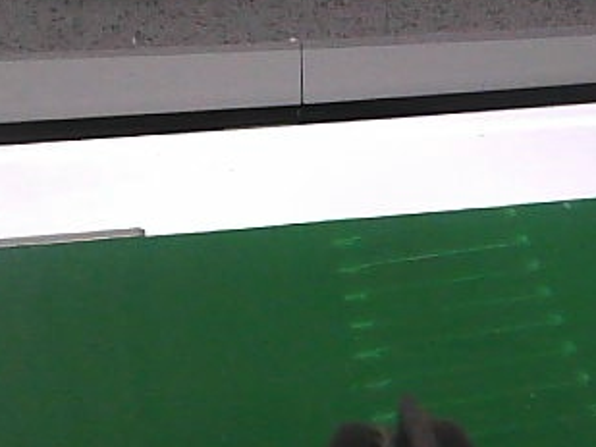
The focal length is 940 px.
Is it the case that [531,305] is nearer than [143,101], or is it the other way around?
[531,305]

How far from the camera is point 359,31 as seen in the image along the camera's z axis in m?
0.530

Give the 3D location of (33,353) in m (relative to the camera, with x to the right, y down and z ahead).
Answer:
(-0.093, 0.046, 0.345)

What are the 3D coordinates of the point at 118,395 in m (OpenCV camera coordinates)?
(-0.061, 0.059, 0.329)

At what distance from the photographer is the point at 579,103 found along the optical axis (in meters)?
0.584

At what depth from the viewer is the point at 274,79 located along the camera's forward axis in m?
0.555

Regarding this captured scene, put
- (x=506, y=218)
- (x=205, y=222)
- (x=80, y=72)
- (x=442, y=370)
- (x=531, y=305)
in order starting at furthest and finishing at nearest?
1. (x=80, y=72)
2. (x=205, y=222)
3. (x=506, y=218)
4. (x=531, y=305)
5. (x=442, y=370)

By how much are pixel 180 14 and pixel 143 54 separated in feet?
0.120

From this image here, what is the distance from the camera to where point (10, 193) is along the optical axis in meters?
0.523

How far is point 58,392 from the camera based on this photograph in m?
0.332

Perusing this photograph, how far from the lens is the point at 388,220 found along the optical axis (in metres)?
0.395

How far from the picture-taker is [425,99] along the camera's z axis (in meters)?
0.574

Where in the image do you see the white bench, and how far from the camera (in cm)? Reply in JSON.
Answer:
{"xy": [355, 157], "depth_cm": 54.3}

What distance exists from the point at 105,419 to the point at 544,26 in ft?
1.140

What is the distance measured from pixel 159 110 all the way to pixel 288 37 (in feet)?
0.297

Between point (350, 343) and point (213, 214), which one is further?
point (213, 214)

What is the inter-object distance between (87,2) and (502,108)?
0.247 m

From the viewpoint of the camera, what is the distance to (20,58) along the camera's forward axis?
0.530m
